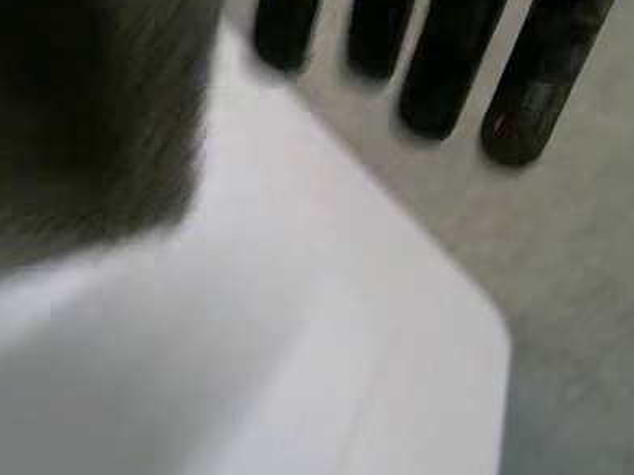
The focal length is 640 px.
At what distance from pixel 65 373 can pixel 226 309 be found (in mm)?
115

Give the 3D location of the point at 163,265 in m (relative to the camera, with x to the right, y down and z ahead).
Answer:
(-0.092, 0.017, 0.387)

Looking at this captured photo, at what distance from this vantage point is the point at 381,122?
2.137 feet

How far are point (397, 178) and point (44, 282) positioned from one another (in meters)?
0.42

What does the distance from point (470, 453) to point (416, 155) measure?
0.955 feet

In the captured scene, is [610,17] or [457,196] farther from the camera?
[457,196]

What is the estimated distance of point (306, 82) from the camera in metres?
0.66

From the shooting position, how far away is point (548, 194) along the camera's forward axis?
626 mm

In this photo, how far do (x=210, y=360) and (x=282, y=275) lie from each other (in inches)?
4.21

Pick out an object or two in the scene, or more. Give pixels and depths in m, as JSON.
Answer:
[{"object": "bench", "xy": [197, 453], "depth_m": 0.328}]

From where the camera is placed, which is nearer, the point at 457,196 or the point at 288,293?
the point at 288,293

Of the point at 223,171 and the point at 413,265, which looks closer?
the point at 223,171

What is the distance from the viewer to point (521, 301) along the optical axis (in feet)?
2.24

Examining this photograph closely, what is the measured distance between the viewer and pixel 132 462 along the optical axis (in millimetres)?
300

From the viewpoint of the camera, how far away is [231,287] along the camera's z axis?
0.42 metres

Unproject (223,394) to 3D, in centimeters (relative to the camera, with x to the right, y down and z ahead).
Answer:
(-5.2, 8.6, 36.0)

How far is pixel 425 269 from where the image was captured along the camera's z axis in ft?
2.05

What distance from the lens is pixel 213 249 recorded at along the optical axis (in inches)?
16.75
